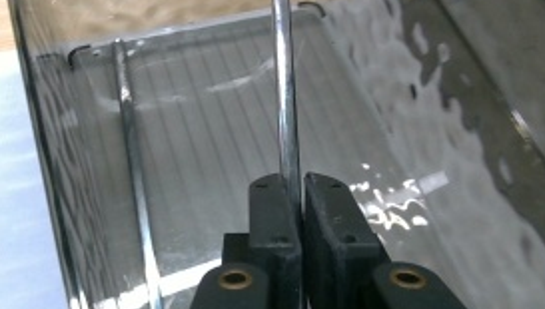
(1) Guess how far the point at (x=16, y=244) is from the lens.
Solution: 7.0 inches
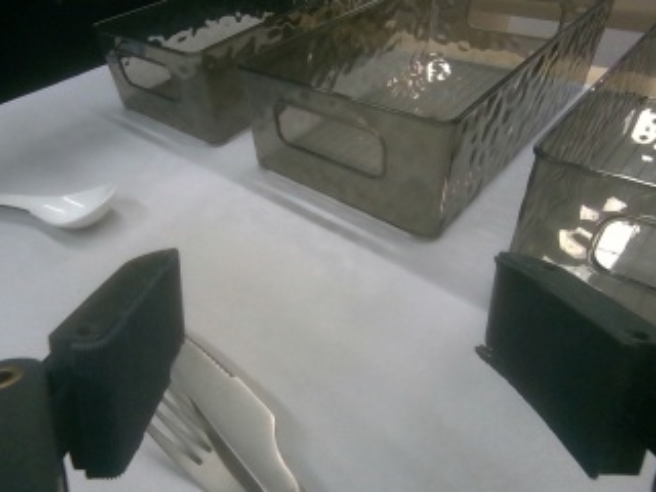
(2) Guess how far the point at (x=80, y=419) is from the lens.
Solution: 2.5 inches
